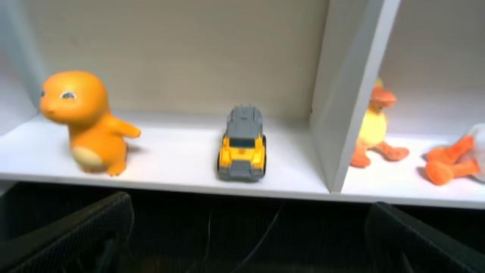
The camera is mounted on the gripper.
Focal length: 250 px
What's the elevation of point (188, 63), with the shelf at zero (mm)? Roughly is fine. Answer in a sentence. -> It's 98 mm up.
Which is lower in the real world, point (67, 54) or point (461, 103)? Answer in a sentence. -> It's point (461, 103).
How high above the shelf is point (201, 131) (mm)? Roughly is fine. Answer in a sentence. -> Its height is 0 mm.
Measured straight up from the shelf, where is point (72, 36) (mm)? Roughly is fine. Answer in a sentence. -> It's 140 mm up.
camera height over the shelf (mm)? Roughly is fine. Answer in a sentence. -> The camera is at 219 mm.
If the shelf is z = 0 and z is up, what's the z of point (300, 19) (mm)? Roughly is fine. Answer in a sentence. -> Its height is 170 mm.
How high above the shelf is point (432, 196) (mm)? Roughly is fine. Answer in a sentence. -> Its height is 0 mm.
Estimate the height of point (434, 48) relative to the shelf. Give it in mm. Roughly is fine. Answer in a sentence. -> Its height is 138 mm.
